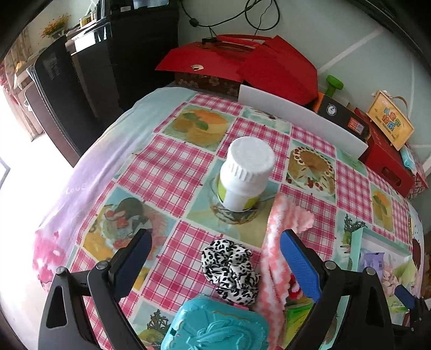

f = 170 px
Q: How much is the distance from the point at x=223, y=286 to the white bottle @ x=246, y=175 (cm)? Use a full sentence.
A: The Euclidean distance from the point at x=223, y=286 to the white bottle @ x=246, y=175 measures 12.0 centimetres.
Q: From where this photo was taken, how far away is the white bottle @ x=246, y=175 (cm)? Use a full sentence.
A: The distance between the lens and the white bottle @ x=246, y=175 is 15.1 centimetres.
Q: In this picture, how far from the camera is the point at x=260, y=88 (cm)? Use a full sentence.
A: From where the picture was taken, the point at x=260, y=88 is about 36.0 centimetres away.
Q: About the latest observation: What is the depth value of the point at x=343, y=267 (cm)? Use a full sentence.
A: The distance between the lens and the point at x=343, y=267 is 18.2 centimetres.
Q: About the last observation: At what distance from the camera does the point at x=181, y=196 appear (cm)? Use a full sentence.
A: By my estimate, the point at x=181, y=196 is 23.5 centimetres from the camera.
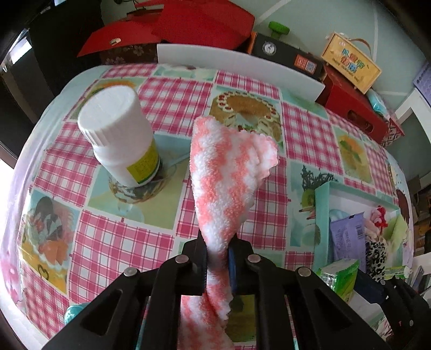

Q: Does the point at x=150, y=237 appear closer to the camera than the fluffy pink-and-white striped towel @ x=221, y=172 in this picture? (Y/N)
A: N.
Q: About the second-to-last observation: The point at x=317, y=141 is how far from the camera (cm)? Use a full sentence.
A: Measured from the camera, the point at x=317, y=141 is 31.2 centimetres away.
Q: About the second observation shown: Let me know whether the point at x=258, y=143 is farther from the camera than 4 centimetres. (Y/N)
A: Y.
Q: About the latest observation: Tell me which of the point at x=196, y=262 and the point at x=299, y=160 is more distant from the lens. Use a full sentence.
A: As for the point at x=196, y=262 and the point at x=299, y=160, the farther away is the point at x=299, y=160.
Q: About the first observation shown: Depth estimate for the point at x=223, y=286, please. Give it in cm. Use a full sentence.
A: The range from the camera to the point at x=223, y=286 is 15.3 centimetres.
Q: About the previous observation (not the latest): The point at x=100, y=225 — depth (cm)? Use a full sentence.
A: The point at x=100, y=225 lies at roughly 19.4 centimetres from the camera.
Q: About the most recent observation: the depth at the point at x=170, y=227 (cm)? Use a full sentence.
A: The depth of the point at x=170, y=227 is 15.8 centimetres.
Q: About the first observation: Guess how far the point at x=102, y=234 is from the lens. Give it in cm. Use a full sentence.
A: The camera sees the point at x=102, y=234 at a depth of 18.8 centimetres.
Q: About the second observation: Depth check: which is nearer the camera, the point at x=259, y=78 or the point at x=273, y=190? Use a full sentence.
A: Comparing the point at x=259, y=78 with the point at x=273, y=190, the nearer to the camera is the point at x=273, y=190.
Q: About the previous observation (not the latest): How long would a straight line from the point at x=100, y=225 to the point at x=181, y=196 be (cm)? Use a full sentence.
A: As the crow flies, the point at x=100, y=225 to the point at x=181, y=196 is 13.3 centimetres.
